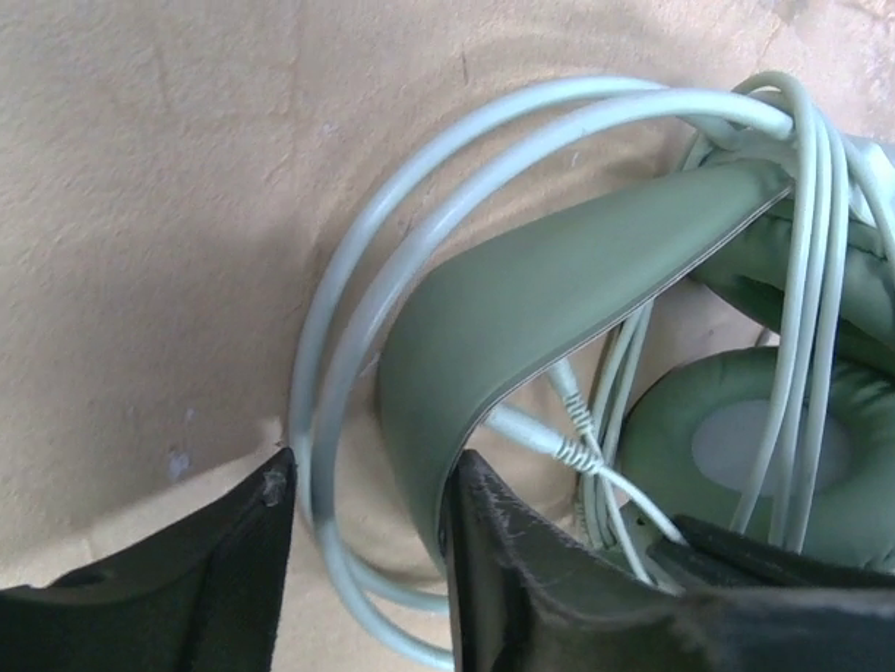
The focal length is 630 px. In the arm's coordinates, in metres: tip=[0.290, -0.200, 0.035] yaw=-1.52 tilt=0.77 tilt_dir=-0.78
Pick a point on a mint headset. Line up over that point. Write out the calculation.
Mint headset: at (851, 240)
Spot straight below the gripper: (329, 424)
Error right in the image ≈ 0.120 m
Error up in the image ≈ 0.048 m
Image right, in the arm's axes = (cos(yaw), sin(yaw)) = (cos(-1.52), sin(-1.52)) = (0.051, -0.999)
Image up, in the arm's axes = (-sin(yaw), cos(yaw)) = (0.999, 0.051)
Move = error right × image right + error up × image up = 0.120 × (0.051, -0.999) + 0.048 × (0.999, 0.051) = (0.054, -0.117) m
Target = tip + move = (0.290, -0.200) + (0.054, -0.117) = (0.344, -0.317) m
Length of the move = √(0.054² + (-0.117)²) = 0.129 m
Lined up to begin with (within 0.02 m)? 0.129 ≥ 0.02, so no
